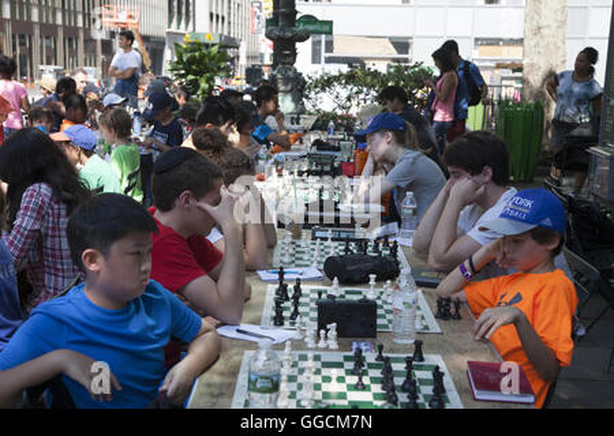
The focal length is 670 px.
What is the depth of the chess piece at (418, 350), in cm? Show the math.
Opposite edges: (417, 339), (418, 362)
Physical size: about 8.0 cm
Size in the image = sqrt((418 - 417)^2 + (362 - 339)^2) = 23 px
Depth = focal length * physical size / size in the image = 670 * 8.0 / 23 = 233.0 cm
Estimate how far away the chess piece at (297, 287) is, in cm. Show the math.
Opposite edges: (298, 277), (297, 297)
Physical size: about 8.8 cm
Size in the image = sqrt((298 - 297)^2 + (297 - 277)^2) = 20 px
Depth = focal length * physical size / size in the image = 670 * 8.8 / 20 = 294.8 cm
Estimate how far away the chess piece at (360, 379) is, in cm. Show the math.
Opposite edges: (358, 370), (361, 390)
Physical size: about 6.3 cm
Size in the image = sqrt((361 - 358)^2 + (390 - 370)^2) = 20 px
Depth = focal length * physical size / size in the image = 670 * 6.3 / 20 = 211.1 cm
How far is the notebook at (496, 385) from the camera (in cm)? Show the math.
Opposite edges: (468, 380), (529, 383)
Physical size: about 19.1 cm
Size in the image = sqrt((529 - 468)^2 + (383 - 380)^2) = 61 px
Depth = focal length * physical size / size in the image = 670 * 19.1 / 61 = 209.8 cm
